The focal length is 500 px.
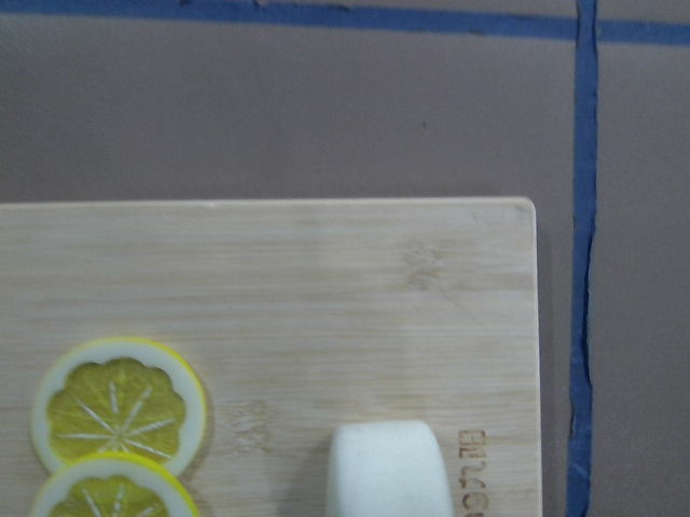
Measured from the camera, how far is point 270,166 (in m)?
0.193

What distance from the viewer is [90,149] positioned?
18.8 cm

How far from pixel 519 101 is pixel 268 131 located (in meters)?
0.101

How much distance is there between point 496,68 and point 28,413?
8.55 inches

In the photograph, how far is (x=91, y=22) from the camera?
0.624ft

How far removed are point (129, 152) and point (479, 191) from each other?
0.446 ft

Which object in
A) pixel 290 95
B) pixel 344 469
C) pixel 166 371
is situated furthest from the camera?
pixel 290 95

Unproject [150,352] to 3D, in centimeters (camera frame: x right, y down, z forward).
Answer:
(-6.8, 3.2, 17.4)

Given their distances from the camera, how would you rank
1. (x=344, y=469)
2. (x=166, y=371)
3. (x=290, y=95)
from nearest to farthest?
(x=344, y=469) < (x=166, y=371) < (x=290, y=95)

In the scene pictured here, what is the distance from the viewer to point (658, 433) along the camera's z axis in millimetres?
203

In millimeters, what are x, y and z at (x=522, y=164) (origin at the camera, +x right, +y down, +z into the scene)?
(71, -39, 202)

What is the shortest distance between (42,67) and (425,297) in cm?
16.7

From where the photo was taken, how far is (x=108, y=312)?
176 mm

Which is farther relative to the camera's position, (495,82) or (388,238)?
(495,82)

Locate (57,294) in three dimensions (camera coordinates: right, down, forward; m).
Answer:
(-0.100, 0.012, 0.175)

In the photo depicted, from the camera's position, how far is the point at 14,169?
0.184 metres

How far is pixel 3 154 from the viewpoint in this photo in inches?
7.25

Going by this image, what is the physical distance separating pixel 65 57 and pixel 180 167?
0.060 m

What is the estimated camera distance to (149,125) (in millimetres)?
190

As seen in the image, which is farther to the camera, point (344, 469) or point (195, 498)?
point (195, 498)

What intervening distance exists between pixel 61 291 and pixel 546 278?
181mm

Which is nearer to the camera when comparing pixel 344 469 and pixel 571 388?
pixel 344 469

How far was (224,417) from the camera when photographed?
0.583 ft
